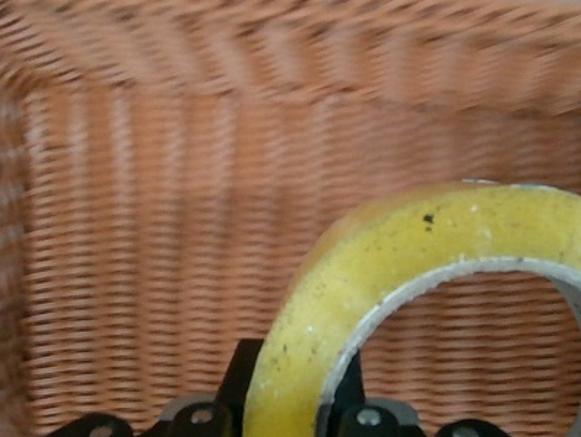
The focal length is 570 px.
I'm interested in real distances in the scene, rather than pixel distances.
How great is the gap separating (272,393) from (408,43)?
13.5cm

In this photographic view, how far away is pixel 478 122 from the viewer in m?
0.245

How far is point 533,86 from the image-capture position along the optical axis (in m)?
0.218

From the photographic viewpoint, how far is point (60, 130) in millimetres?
269

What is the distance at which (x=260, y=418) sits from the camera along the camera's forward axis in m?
0.125

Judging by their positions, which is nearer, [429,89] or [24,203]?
[429,89]

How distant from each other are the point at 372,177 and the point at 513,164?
6.3cm

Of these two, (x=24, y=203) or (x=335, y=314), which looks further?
(x=24, y=203)

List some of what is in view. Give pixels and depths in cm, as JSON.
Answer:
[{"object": "tape", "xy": [489, 227], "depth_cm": 11.7}, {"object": "basket", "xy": [139, 130], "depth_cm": 26.5}]

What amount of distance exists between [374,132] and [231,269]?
92mm

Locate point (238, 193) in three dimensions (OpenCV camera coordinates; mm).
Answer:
(-23, -12, 264)

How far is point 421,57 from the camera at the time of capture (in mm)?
208

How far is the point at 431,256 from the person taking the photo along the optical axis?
119 mm

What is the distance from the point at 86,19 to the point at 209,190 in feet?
0.291

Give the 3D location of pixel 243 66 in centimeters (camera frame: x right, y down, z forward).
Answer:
(-2.0, -6.4, 23.5)

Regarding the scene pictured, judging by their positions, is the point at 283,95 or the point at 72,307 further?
the point at 72,307

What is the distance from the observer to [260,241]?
267 millimetres

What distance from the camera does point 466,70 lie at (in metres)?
0.213
